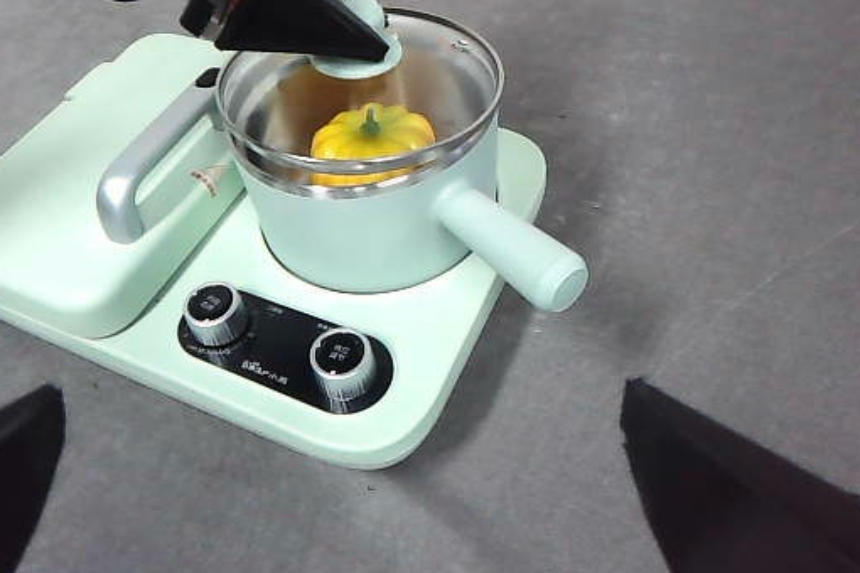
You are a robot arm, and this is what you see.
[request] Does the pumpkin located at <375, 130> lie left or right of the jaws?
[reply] right
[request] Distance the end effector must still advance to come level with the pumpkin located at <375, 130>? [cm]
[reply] 34.2
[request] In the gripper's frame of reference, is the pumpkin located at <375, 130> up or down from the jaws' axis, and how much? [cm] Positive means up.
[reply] -4.0
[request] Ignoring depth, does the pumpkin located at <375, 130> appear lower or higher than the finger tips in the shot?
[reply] higher
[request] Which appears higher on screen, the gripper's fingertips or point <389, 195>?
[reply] point <389, 195>
